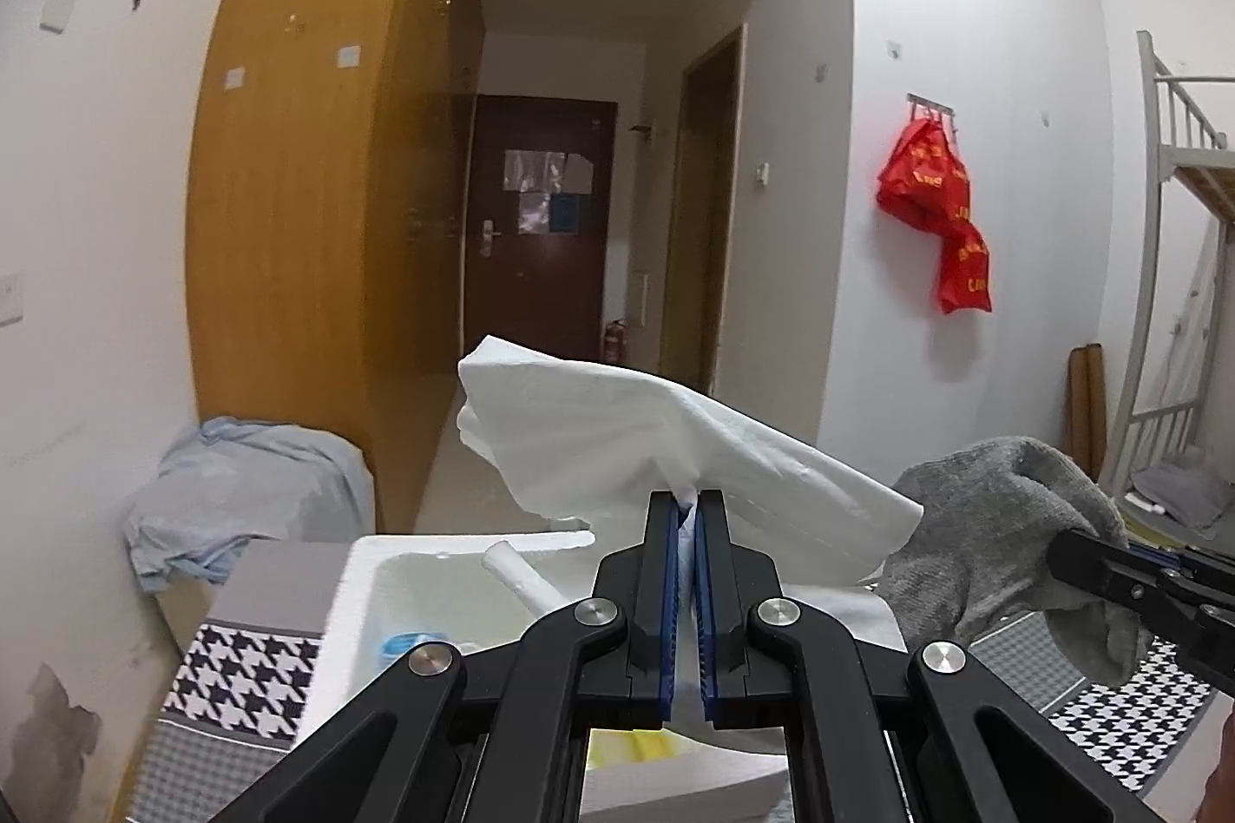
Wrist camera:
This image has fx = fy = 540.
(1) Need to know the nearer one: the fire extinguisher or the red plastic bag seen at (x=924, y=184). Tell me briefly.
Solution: The red plastic bag is closest.
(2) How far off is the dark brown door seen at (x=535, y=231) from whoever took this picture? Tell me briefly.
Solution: Close to 362.2 cm.
